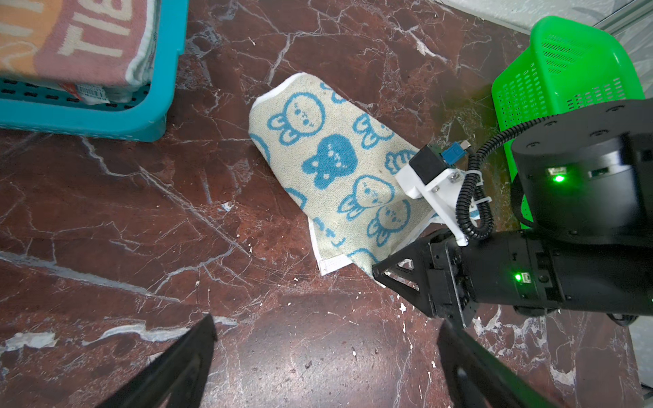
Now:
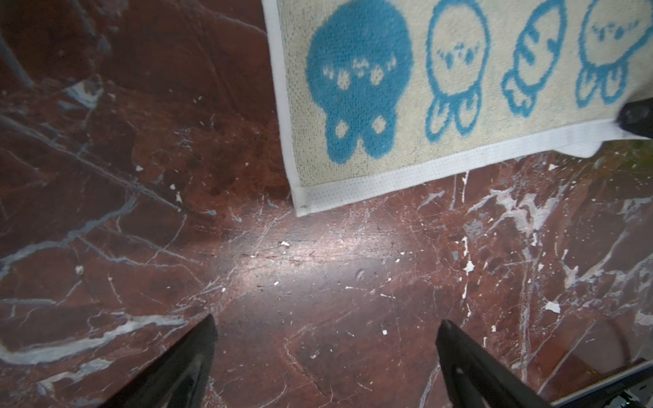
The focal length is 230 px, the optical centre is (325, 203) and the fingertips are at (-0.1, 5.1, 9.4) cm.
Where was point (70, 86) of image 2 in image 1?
[223, 203]
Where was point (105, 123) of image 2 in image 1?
[231, 217]
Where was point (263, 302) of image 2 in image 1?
[281, 316]
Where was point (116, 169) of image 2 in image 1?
[228, 235]
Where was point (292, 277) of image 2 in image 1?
[297, 301]
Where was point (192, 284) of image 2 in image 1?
[246, 298]
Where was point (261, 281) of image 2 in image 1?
[281, 301]
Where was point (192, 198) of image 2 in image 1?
[256, 251]
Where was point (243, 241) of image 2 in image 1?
[275, 275]
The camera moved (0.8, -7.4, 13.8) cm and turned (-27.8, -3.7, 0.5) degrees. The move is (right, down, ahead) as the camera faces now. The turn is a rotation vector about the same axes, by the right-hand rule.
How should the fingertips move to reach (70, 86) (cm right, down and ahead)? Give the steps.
Match in image 1: (223, 203)
Lens distortion: small
Corrected for the turn = (223, 203) rotated by (27.8, 3.7, -0.5) degrees = (228, 84)
Parallax in x = 228 - 70 = 158 px
Pixels from centre = 228 - 325 = -97 px
Depth = (focal length * move right - pixels from centre * move ahead) / parallax = (230 * 0.8 - (-97) * 13.8) / 158 = (184 - (-1338.6)) / 158 = 1522.6 / 158 = 9.6 cm
Right of the camera ≈ -10.7 cm
Down from the camera ≈ -4.6 cm
From the fingertips = (right, down, depth) - fingertips = (-10.7, -4.6, 9.6) - (-0.1, 5.1, 9.4) = (-10.6, -9.7, 0.2) cm
Would closing now pinch that exact spot? no
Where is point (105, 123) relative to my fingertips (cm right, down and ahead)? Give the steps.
Match in image 1: (231, 217)
Lens distortion: small
Corrected for the turn = (231, 217) rotated by (27.8, 3.7, -0.5) degrees = (240, 101)
Parallax in x = 240 - 105 = 135 px
Pixels from centre = 240 - 325 = -85 px
Depth = (focal length * move right - pixels from centre * move ahead) / parallax = (230 * 0.8 - (-85) * 13.8) / 135 = (184 - (-1173)) / 135 = 1357 / 135 = 10.1 cm
Right of the camera ≈ -9.7 cm
Down from the camera ≈ -3.3 cm
From the fingertips = (right, down, depth) - fingertips = (-9.7, -3.3, 10.1) - (-0.1, 5.1, 9.4) = (-9.6, -8.4, 0.7) cm
Would closing now pinch that exact spot? no
